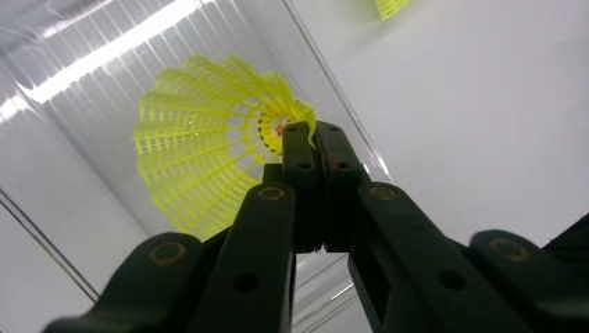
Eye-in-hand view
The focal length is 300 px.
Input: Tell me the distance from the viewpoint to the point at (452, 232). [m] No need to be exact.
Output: 0.27 metres
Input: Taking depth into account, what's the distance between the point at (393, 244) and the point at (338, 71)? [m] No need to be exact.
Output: 0.20 metres
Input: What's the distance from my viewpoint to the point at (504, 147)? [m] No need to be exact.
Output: 0.28 metres
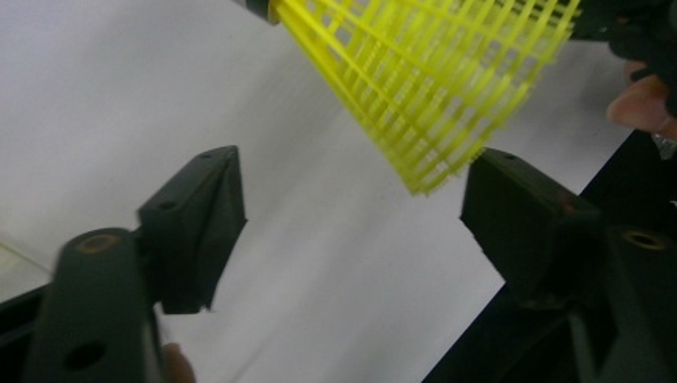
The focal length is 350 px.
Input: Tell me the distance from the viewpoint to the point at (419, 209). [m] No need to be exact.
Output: 0.19 metres
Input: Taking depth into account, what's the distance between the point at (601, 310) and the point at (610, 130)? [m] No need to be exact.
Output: 0.23 metres
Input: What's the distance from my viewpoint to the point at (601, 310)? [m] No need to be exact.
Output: 0.07 metres
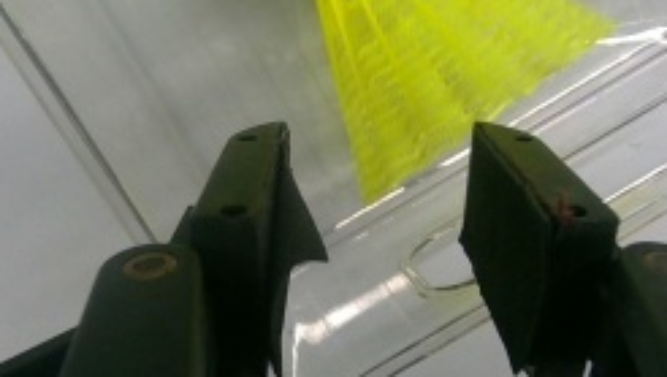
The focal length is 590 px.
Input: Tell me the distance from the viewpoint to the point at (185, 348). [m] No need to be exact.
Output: 0.06 metres
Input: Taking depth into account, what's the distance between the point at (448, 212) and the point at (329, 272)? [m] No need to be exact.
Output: 0.04 metres
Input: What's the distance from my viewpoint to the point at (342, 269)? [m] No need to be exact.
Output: 0.18 metres
